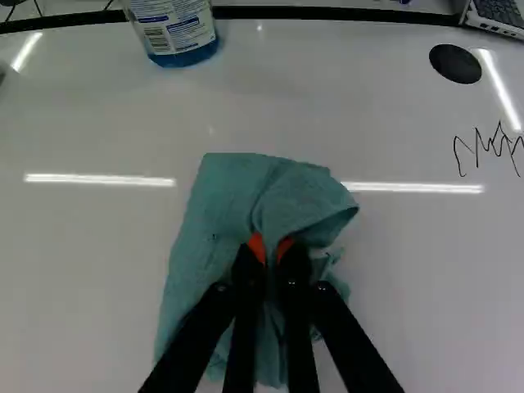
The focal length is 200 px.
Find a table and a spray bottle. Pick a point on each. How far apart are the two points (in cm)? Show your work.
Table: at (90, 270), depth ≈ 20.9 cm
Spray bottle: at (182, 31), depth ≈ 25.7 cm
Gap across the image ≈ 31.3 cm
Depth gap = 25.7 - 20.9 = 4.8 cm
Total distance = √(gap across the image² + depth gap²) = √(31.3² + 4.8²) = 31.7 cm
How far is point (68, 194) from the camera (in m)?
0.24
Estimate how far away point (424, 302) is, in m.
0.20
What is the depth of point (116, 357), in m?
0.18
